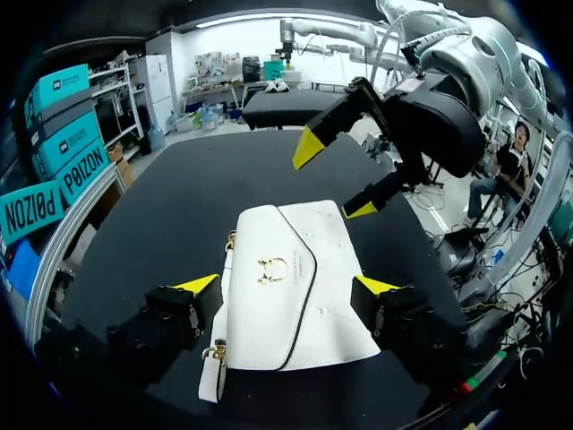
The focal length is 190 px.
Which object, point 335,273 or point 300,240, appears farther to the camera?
point 300,240

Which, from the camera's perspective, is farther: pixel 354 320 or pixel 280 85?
pixel 280 85

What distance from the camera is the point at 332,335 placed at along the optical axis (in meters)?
0.134

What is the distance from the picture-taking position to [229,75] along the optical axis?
3.707 meters

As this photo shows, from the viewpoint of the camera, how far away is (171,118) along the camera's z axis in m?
3.396

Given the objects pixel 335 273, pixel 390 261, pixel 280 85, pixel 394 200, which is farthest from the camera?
pixel 280 85

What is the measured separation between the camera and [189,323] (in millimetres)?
65

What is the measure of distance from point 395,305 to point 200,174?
1.567ft

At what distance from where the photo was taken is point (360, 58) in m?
1.304

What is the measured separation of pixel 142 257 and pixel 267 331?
0.252 m

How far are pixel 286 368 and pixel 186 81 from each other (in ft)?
18.273

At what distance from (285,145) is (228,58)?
4.856 meters

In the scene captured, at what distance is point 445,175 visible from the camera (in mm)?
2142

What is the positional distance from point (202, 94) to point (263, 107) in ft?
13.295

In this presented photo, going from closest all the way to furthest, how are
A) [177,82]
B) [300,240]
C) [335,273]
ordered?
[335,273] < [300,240] < [177,82]

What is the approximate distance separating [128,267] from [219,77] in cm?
517.0

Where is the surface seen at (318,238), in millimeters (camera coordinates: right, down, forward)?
(38, 30, 219)

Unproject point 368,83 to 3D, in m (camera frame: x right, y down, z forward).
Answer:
(0.073, -0.115, 0.128)

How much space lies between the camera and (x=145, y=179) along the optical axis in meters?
0.439

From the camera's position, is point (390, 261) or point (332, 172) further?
point (332, 172)

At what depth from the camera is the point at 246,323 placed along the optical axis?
0.147m

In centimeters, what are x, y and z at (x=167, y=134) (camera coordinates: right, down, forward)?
(-274.2, -182.2, 350.1)

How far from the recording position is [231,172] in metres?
0.437
